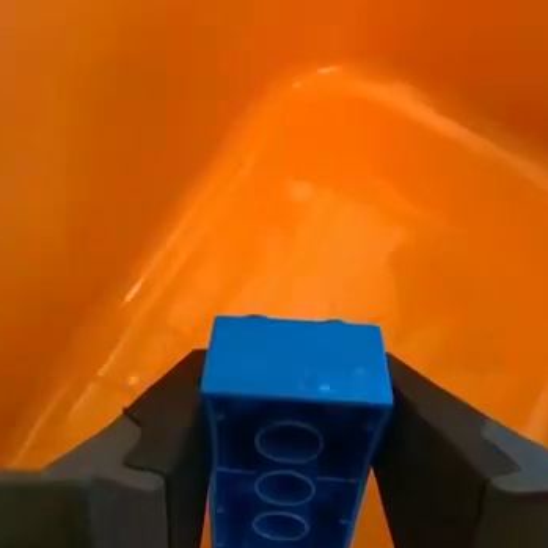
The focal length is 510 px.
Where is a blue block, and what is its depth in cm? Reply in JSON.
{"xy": [295, 387], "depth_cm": 7.9}
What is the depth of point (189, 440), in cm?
7.1
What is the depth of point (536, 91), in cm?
19.3
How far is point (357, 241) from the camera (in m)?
0.195
